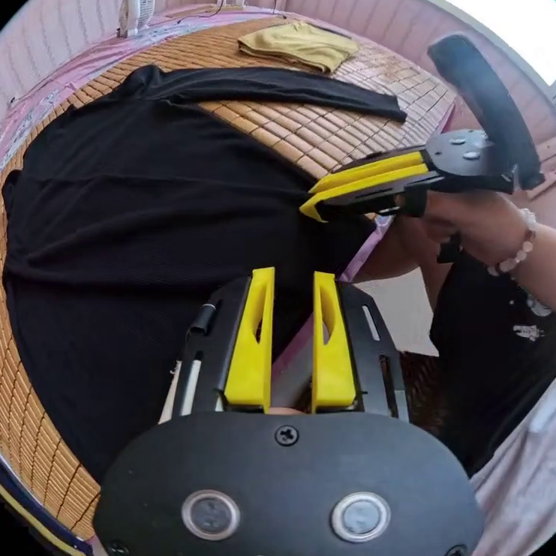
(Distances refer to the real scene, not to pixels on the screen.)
* **the spot at pixel column 341, row 121 / the spot at pixel column 116, row 366 distance:** 51.4 centimetres.
* **camera-to-spot at pixel column 164, row 243 distance:** 22.7 centimetres.
* **the spot at pixel column 164, row 243 → the spot at pixel column 291, row 455 length:** 24.3 centimetres.
* **the spot at pixel column 394, row 267 camera depth:** 45.7 centimetres.
* **distant one of the spot at pixel column 116, row 366, the spot at pixel column 341, row 121:** The spot at pixel column 341, row 121.
